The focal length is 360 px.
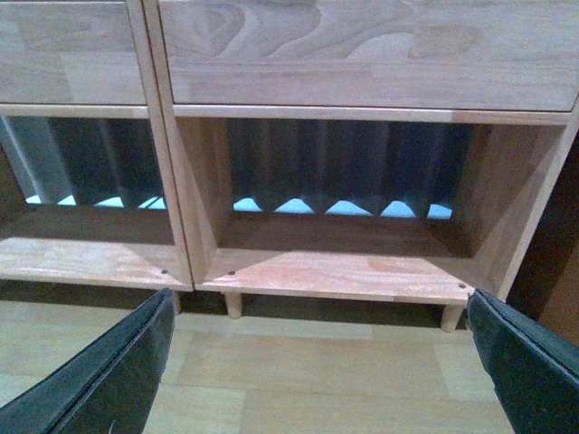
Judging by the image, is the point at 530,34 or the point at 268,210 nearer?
the point at 530,34

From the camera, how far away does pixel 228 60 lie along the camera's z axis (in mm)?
474

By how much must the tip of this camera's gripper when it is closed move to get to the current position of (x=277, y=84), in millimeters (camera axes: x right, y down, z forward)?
(-25, -207, 383)

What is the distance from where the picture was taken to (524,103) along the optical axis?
18.55 inches

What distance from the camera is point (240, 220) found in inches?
36.06

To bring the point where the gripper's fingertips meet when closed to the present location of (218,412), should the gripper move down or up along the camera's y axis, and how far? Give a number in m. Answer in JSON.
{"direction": "down", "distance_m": 0.326}

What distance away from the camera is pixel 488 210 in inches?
27.49

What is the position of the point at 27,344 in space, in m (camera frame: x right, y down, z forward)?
(-0.558, 0.263, 0.759)

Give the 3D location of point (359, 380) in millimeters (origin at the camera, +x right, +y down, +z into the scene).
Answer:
(136, 309, 697)

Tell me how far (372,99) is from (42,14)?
0.446m

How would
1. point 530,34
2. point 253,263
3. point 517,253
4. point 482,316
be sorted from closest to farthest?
point 482,316
point 530,34
point 517,253
point 253,263

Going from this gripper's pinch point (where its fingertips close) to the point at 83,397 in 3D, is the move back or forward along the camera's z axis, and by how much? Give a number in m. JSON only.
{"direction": "back", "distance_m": 0.037}

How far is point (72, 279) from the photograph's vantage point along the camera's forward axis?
2.511ft

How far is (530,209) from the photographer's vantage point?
568 mm

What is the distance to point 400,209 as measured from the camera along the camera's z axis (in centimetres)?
92.1

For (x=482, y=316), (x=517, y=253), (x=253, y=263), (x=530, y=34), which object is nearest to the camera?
(x=482, y=316)

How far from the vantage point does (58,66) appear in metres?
0.499

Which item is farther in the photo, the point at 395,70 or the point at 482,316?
the point at 395,70

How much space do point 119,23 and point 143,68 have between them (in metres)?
0.058

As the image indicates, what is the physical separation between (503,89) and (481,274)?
0.406 meters

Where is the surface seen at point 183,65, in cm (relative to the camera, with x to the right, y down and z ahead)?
(-14.5, -21.2, 48.6)

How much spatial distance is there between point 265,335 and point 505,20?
677 millimetres

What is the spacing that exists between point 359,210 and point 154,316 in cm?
86.7

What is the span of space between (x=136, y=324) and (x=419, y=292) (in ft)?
2.303

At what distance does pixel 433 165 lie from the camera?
2.772 ft

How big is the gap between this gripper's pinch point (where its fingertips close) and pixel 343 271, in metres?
0.682

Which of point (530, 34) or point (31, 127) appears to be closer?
point (530, 34)
